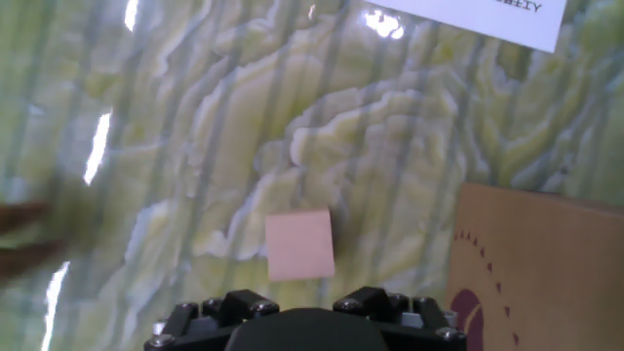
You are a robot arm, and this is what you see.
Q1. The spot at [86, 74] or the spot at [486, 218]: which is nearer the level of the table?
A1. the spot at [86, 74]

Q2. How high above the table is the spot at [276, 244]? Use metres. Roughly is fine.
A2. 0.05 meters

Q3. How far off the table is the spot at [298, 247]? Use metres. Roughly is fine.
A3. 0.05 meters

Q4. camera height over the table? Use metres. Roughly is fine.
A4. 0.37 meters

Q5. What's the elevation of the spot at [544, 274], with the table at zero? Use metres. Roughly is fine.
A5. 0.15 meters

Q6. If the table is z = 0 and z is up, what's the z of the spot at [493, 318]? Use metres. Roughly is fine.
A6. 0.09 meters

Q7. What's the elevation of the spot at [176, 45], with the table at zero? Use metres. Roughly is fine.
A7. 0.00 meters

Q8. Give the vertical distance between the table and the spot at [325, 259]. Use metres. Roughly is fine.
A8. 0.06 meters

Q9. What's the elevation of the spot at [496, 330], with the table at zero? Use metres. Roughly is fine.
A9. 0.10 meters

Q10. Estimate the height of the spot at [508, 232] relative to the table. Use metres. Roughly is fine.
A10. 0.10 meters

